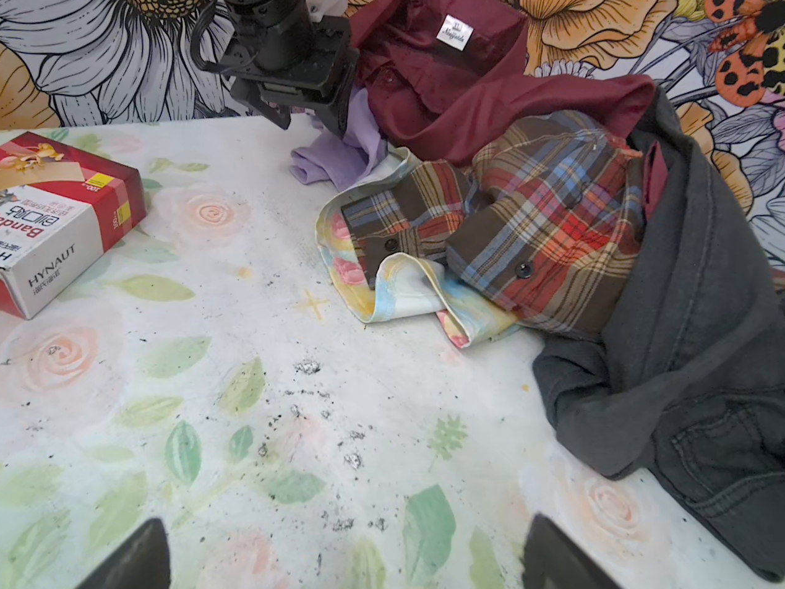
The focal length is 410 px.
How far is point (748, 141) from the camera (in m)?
0.434
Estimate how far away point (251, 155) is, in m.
0.473
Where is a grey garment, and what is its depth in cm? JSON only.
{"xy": [739, 387], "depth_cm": 25.2}
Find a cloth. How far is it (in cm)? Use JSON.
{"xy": [529, 223], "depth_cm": 30.8}
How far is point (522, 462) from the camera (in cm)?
27.7
